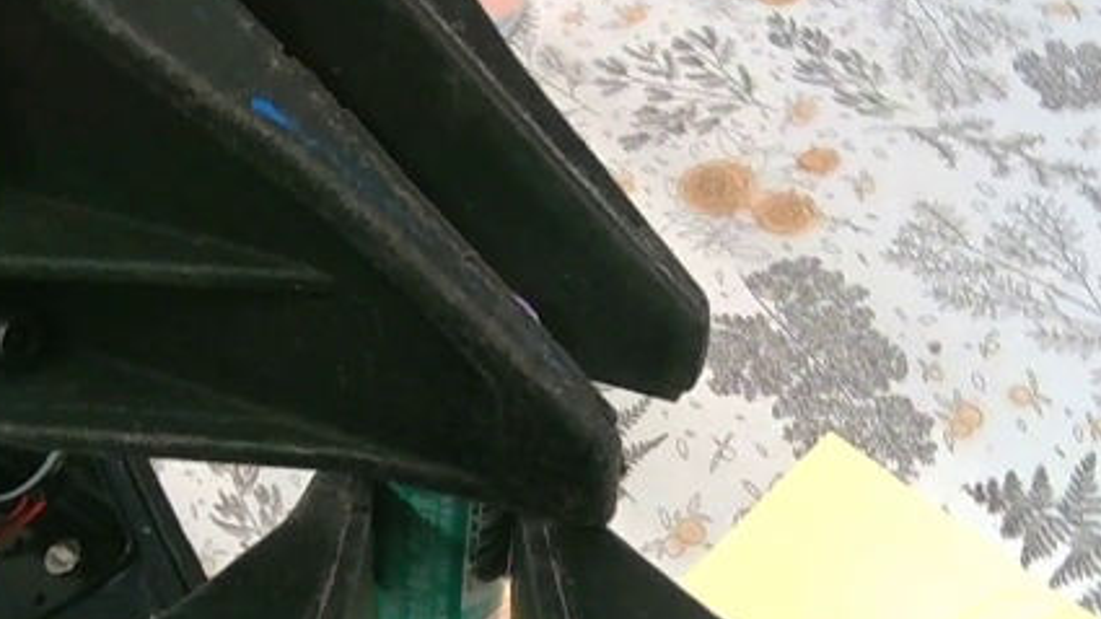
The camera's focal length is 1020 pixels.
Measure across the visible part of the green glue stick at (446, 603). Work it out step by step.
True size: about 1.1 cm
Edges: (376, 603), (501, 603)
Size in the image = 501 - 376 = 125 px
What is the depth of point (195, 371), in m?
0.117
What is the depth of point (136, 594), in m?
0.510
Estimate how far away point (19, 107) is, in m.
0.106
